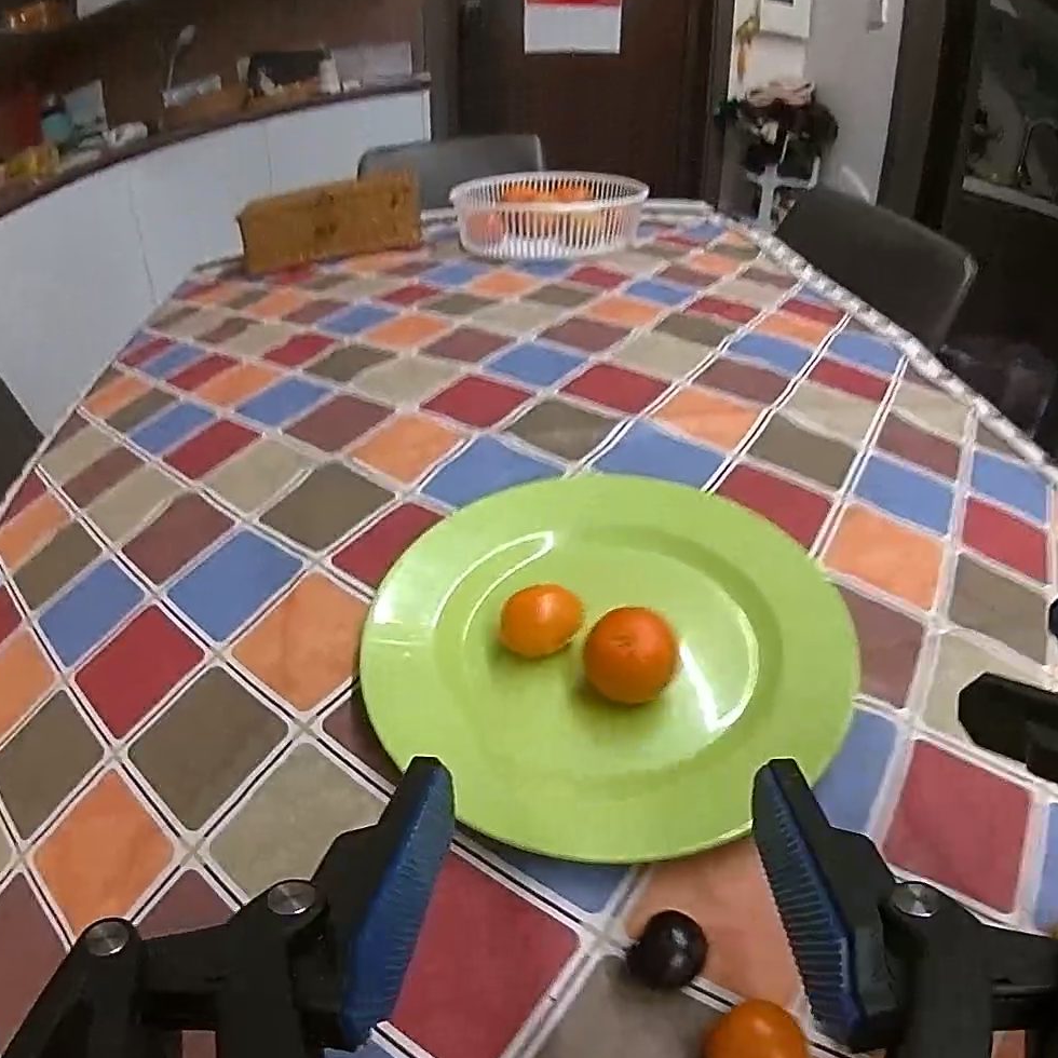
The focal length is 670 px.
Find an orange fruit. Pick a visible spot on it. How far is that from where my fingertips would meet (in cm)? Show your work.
Where the fingertips would meet: at (601, 776), depth ~ 13.1 cm
Orange fruit: at (631, 646), depth ~ 26.7 cm
Forward = object depth - fingertip depth = 26.7 - 13.1 = 13.6 cm
Right of the fingertips ~ 1.2 cm
Down from the fingertips ~ -1.8 cm
Straight-line distance = sqrt(forward**2 + right**2 + down**2) = sqrt(13.6**2 + 1.2**2 + (-1.8)**2) = 13.8 cm
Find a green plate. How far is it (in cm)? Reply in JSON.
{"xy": [565, 773], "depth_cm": 25.3}
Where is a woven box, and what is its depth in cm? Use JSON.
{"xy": [342, 217], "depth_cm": 73.1}
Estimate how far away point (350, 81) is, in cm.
140.8
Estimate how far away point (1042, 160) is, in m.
1.88
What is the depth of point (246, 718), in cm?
27.1
